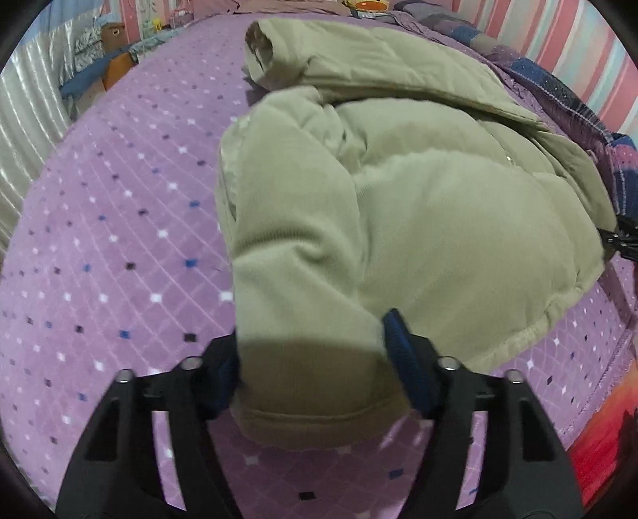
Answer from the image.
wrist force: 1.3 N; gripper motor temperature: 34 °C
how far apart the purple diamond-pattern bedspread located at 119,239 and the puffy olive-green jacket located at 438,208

Roughly 25.4 cm.

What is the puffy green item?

A folded padded jacket

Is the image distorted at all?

Yes, wide-angle fisheye distortion

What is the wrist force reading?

1.3 N

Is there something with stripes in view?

Yes, there is striped fabric at the top right.

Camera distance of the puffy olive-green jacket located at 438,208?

13.5 cm or so.

